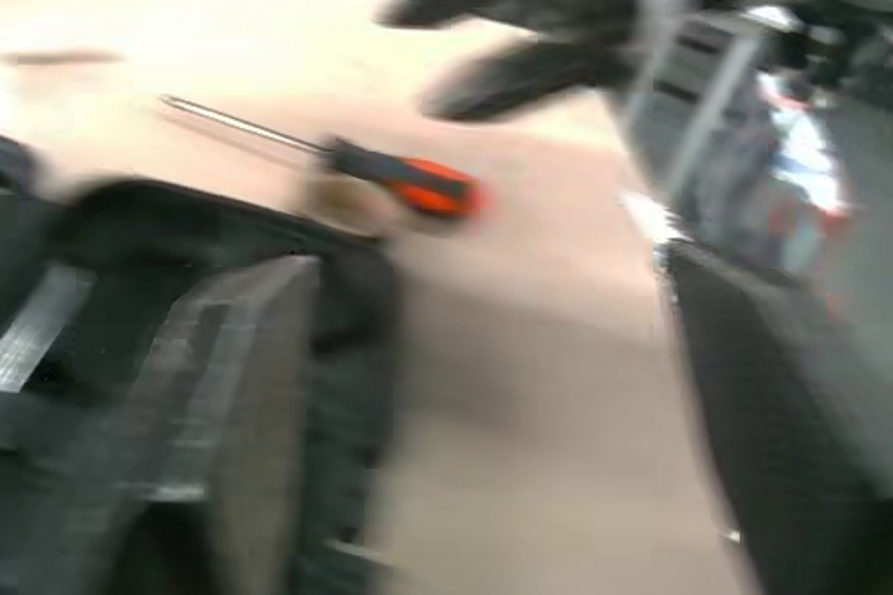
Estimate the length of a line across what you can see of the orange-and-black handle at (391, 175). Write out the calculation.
True size: about 8.6 cm
Opposite edges: (325, 153), (479, 205)
Size in the image = sqrt((479 - 325)^2 + (205 - 153)^2) = 163 px
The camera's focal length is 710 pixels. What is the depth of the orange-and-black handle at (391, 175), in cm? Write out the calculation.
Depth = focal length * true size / size in the image = 710 * 8.6 / 163 = 37.5 cm
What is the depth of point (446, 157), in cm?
43.5
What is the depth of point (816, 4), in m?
0.307
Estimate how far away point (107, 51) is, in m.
0.431
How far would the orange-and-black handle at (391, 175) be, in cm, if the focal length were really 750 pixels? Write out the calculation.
Depth = focal length * true size / size in the image = 750 * 8.6 / 163 = 39.6 cm
